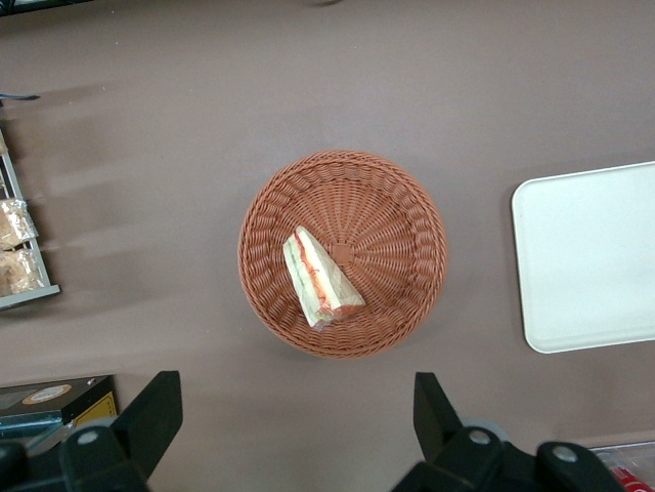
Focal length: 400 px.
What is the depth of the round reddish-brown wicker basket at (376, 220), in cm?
55.6
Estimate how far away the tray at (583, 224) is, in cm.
60.8
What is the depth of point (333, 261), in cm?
56.8
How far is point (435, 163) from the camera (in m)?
0.592
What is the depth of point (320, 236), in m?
0.592
